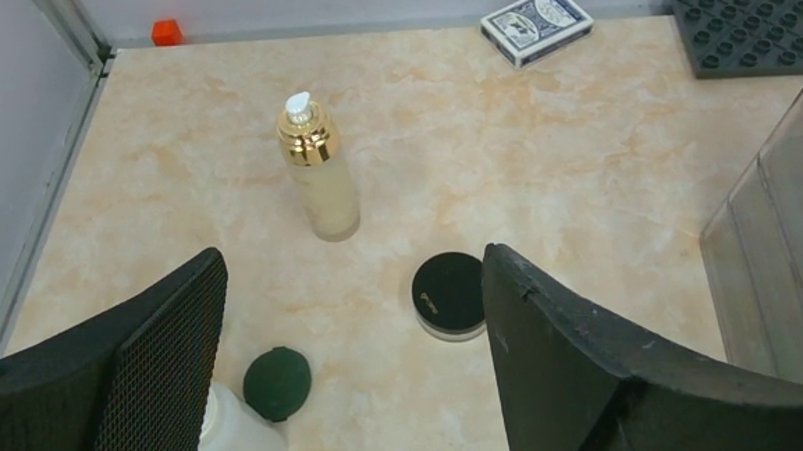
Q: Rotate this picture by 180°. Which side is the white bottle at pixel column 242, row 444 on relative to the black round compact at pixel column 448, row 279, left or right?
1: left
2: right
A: 2: right
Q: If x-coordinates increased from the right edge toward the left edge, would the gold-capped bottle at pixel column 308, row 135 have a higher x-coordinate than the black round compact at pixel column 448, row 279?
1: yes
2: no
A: 1: yes
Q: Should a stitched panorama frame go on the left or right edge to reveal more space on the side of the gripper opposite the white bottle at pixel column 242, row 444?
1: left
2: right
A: 2: right
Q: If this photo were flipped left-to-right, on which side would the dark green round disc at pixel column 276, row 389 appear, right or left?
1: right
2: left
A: 1: right
